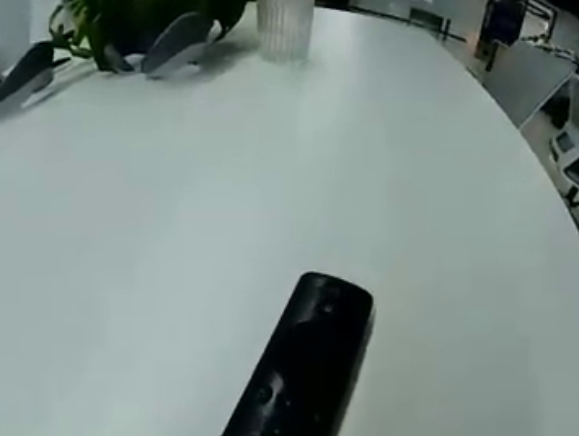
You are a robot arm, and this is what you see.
line length the spot at pixel column 517, row 315 to the spot at pixel column 234, row 185 (cm):
20.6
line length the spot at pixel column 25, row 180 to the spot at pixel column 361, row 413 (cm):
30.8
line length the spot at pixel column 75, row 330 to the spot at pixel column 483, row 144 (cm):
42.4
farther one between the spot at pixel column 361, row 413 and the spot at pixel column 25, row 180:
spot at pixel column 25, row 180
